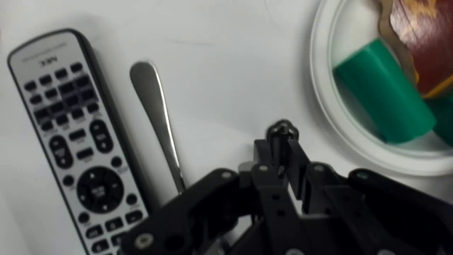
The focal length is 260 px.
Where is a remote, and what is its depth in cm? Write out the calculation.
Pixel: (54, 66)
Endpoints: (47, 158), (121, 128)
Apparent size = √((121 − 47)² + (158 − 128)²) = 80 px
Real size ≈ 4.9 cm
Depth = focal length × real size / apparent size = 260 × 4.9 / 80 = 15.9 cm
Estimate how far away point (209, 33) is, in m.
0.18
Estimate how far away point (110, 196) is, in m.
0.16
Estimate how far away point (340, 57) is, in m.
0.17
